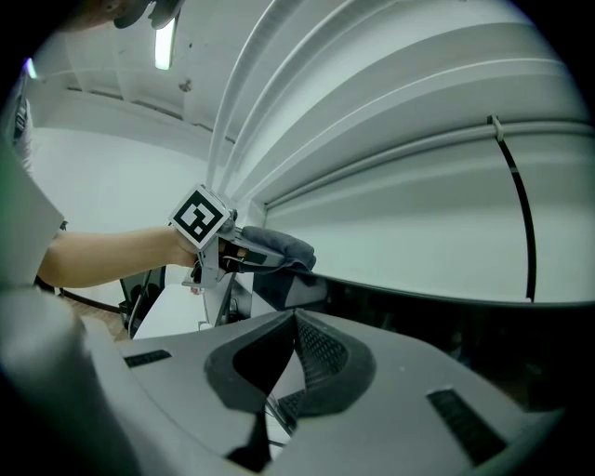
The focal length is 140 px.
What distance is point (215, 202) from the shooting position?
6.45 inches

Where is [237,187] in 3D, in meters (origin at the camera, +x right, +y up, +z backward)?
(-0.775, 0.678, -1.668)

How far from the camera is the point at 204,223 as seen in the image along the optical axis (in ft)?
0.536

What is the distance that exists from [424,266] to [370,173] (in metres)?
0.479

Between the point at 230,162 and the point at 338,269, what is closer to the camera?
the point at 338,269

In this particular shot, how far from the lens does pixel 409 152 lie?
0.444 meters

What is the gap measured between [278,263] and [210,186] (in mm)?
1992

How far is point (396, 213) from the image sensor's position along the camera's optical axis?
1.582 ft

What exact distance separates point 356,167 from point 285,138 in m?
0.510

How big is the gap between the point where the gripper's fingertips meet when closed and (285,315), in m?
0.009

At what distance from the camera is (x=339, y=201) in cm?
73.0

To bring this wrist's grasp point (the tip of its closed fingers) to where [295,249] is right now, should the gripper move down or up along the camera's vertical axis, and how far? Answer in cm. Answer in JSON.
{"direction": "up", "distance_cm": 3.5}

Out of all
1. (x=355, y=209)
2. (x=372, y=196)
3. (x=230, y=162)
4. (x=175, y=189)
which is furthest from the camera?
(x=175, y=189)

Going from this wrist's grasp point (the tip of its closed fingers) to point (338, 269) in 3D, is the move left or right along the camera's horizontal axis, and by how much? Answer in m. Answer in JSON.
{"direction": "right", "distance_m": 0.202}

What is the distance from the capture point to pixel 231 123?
181.6cm

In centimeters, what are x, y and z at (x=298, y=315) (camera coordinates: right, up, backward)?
(0.1, -5.7, -9.9)

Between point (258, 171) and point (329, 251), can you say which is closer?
point (329, 251)

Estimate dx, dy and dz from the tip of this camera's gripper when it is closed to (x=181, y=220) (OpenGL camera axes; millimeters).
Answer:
(-144, 78, -45)

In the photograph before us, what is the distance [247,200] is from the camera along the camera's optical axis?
1503mm

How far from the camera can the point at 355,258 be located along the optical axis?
589mm

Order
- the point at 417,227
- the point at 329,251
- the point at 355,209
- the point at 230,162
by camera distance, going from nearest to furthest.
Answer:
1. the point at 417,227
2. the point at 355,209
3. the point at 329,251
4. the point at 230,162

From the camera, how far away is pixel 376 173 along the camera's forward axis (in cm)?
58.0

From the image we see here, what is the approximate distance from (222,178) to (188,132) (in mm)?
1410

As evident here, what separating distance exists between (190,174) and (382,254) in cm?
240.5

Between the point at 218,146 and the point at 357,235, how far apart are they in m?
1.229

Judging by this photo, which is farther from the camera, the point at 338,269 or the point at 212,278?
the point at 338,269

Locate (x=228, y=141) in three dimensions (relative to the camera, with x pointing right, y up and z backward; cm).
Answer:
(-125.4, 177.4, -208.4)
